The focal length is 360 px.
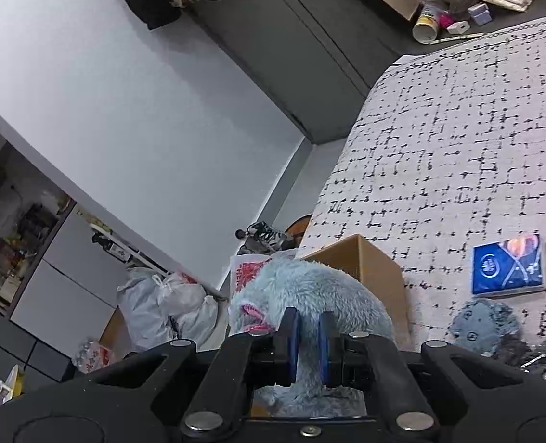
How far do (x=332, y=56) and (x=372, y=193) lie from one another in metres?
1.044

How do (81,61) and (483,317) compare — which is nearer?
(483,317)

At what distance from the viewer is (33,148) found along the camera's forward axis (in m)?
1.069

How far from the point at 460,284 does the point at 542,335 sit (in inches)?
4.22

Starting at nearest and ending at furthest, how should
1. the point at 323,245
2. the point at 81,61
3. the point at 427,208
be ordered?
1. the point at 427,208
2. the point at 323,245
3. the point at 81,61

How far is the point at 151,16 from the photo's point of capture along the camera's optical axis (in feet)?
3.979

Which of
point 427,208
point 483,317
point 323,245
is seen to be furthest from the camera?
point 323,245

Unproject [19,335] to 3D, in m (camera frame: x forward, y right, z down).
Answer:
(2.211, -2.025, 0.866)

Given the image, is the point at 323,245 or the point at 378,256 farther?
the point at 323,245

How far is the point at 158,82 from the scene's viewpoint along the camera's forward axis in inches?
53.67

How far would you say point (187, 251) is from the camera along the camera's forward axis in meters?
1.418

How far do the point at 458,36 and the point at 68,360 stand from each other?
310.3cm

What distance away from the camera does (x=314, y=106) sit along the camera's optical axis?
64.11 inches

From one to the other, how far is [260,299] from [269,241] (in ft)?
4.055

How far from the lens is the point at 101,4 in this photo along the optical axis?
45.86 inches

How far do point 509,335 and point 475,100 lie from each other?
36.8 centimetres

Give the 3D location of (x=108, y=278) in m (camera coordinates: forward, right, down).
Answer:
(2.301, -1.151, 0.383)

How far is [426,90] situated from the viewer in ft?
1.854

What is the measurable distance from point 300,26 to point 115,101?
2.548 ft

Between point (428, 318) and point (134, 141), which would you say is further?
point (134, 141)

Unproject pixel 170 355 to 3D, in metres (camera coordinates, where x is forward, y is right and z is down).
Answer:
(0.085, -0.027, 0.034)

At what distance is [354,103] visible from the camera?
1.497 m

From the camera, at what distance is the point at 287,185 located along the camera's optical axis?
1704 millimetres
